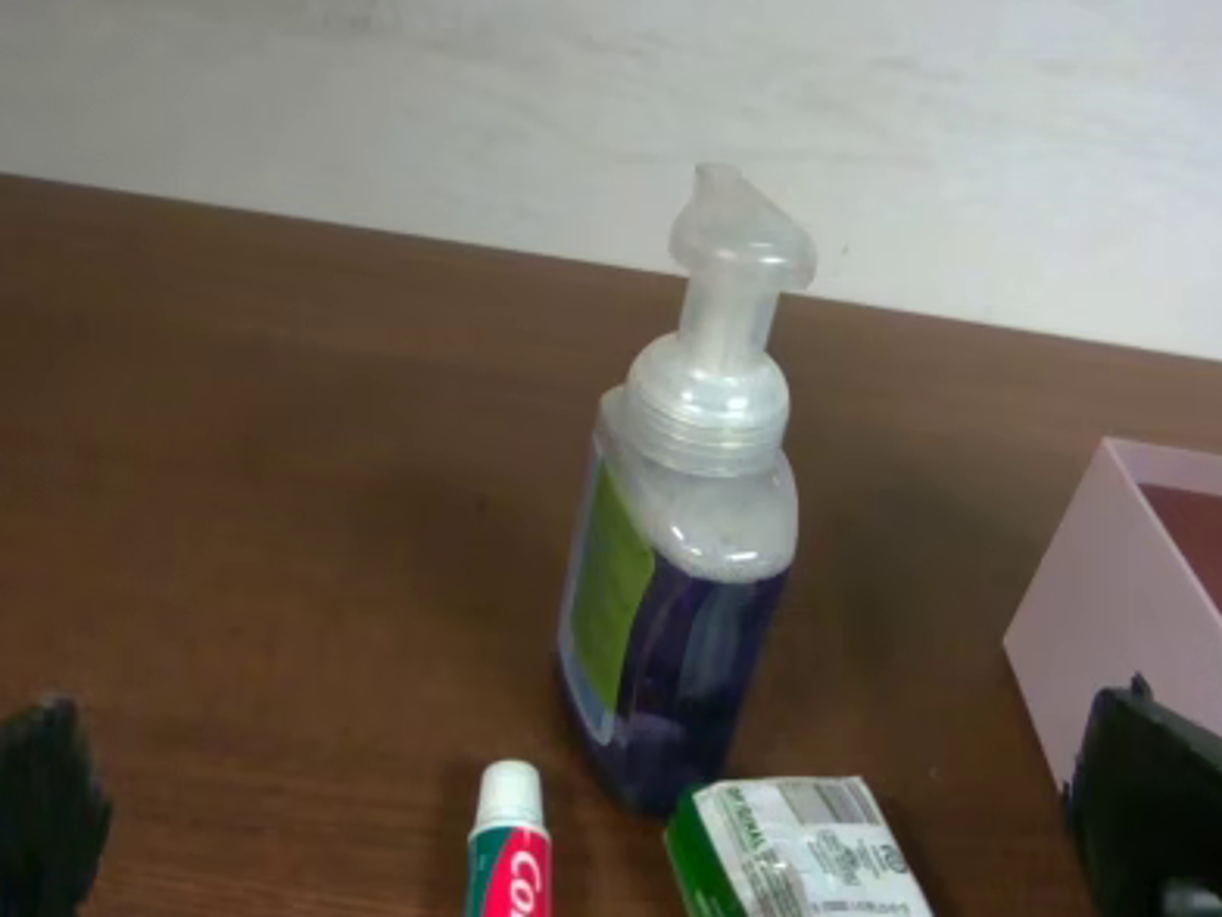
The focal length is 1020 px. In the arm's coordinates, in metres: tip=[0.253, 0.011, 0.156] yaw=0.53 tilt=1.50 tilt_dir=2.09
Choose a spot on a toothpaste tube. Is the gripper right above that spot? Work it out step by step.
Toothpaste tube: at (525, 840)
Where the gripper would land: below the picture
Gap right in the picture: about 0.006 m
Gap up in the picture: about 0.096 m
Picture right, in the arm's axes = (cos(yaw), sin(yaw)) = (cos(0.53), sin(0.53)) = (0.863, 0.506)
Picture up, in the arm's axes = (-sin(yaw), cos(yaw)) = (-0.506, 0.863)
Move = gap right * picture right + gap up * picture up = 0.006 * (0.863, 0.506) + 0.096 * (-0.506, 0.863) = (-0.043, 0.086) m
New position = tip + move = (0.253, 0.011) + (-0.043, 0.086) = (0.210, 0.097) m
Distance to move = sqrt((-0.043)^2 + 0.086^2) = 0.096 m
Lined up (within 0.02 m)? 0.096 >= 0.02, so no
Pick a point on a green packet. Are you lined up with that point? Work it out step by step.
Green packet: at (796, 878)
Where the gripper would land: below the picture
Gap right in the picture: about 0.069 m
Gap up in the picture: about 0.084 m
Picture right, in the arm's axes = (cos(yaw), sin(yaw)) = (cos(0.53), sin(0.53)) = (0.863, 0.506)
Picture up, in the arm's axes = (-sin(yaw), cos(yaw)) = (-0.506, 0.863)
Move = gap right * picture right + gap up * picture up = 0.069 * (0.863, 0.506) + 0.084 * (-0.506, 0.863) = (0.017, 0.107) m
New position = tip + move = (0.253, 0.011) + (0.017, 0.107) = (0.270, 0.118) m
Distance to move = sqrt(0.017^2 + 0.107^2) = 0.108 m
Lined up (within 0.02 m)? 0.108 >= 0.02, so no
